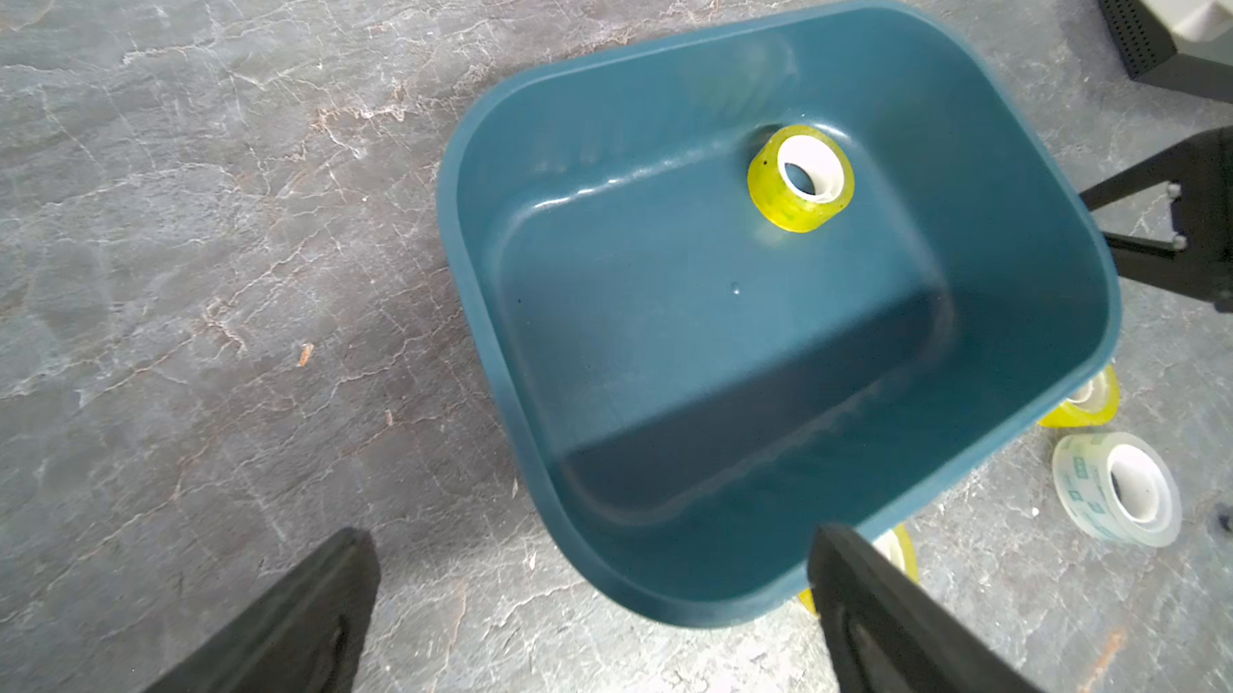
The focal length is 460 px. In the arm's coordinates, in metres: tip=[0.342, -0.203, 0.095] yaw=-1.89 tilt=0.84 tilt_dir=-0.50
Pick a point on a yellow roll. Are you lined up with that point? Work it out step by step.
Yellow roll: pixel (1090, 408)
Spot straight below the gripper: (570, 543)
Error right in the image: about 0.267 m
Error up in the image: about 0.044 m
Image right, in the arm's axes = (cos(yaw), sin(yaw)) = (cos(-1.89), sin(-1.89)) = (-0.314, -0.949)
Image up, in the arm's axes = (-sin(yaw), cos(yaw)) = (0.949, -0.314)
Move = error right * image right + error up * image up = 0.267 * (-0.314, -0.949) + 0.044 * (0.949, -0.314) = (-0.042, -0.267) m
Goal = tip + move = (0.342, -0.203) + (-0.042, -0.267) = (0.300, -0.470) m
Distance to move = sqrt((-0.042)^2 + (-0.267)^2) = 0.270 m
Lined up (within 0.02 m)? 0.270 >= 0.02, so no
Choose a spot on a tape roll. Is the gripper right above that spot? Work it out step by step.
Tape roll: pixel (795, 207)
Spot straight below the gripper: (570, 543)
Error right in the image: about 0.116 m
Error up in the image: about 0.129 m
Image right, in the arm's axes = (cos(yaw), sin(yaw)) = (cos(-1.89), sin(-1.89)) = (-0.314, -0.949)
Image up, in the arm's axes = (-sin(yaw), cos(yaw)) = (0.949, -0.314)
Move = error right * image right + error up * image up = 0.116 * (-0.314, -0.949) + 0.129 * (0.949, -0.314) = (0.086, -0.151) m
Goal = tip + move = (0.342, -0.203) + (0.086, -0.151) = (0.428, -0.354) m
Distance to move = sqrt(0.086^2 + (-0.151)^2) = 0.174 m
Lined up (within 0.02 m)? 0.174 >= 0.02, so no
